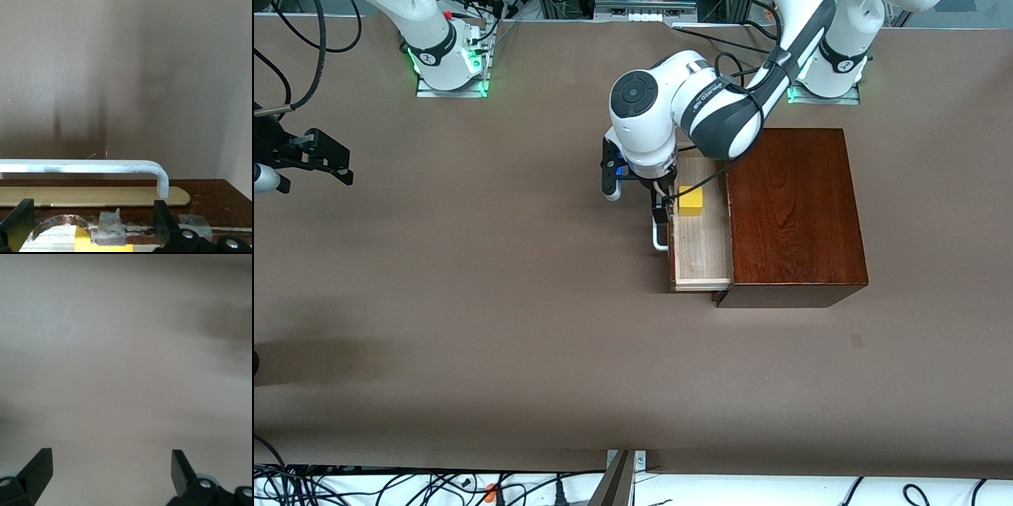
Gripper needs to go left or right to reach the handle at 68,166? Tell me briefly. That's left.
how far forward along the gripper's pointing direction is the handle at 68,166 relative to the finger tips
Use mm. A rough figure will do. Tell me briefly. Roughly 28 millimetres ahead of the tips.
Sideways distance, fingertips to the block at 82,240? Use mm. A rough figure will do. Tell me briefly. I'd say 9 millimetres left.
